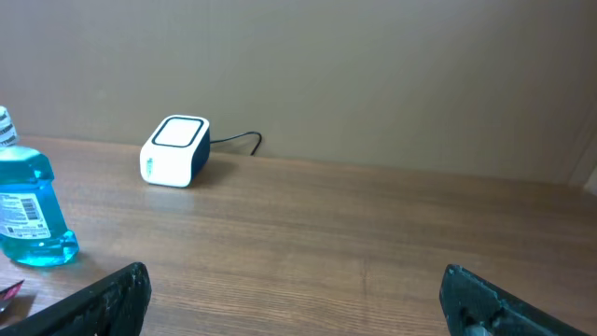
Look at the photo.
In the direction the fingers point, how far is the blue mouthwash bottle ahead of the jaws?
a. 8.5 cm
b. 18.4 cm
b. 18.4 cm
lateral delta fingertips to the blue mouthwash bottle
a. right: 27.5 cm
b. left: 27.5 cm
b. left: 27.5 cm
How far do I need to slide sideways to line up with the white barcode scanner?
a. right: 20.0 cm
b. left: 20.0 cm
b. left: 20.0 cm
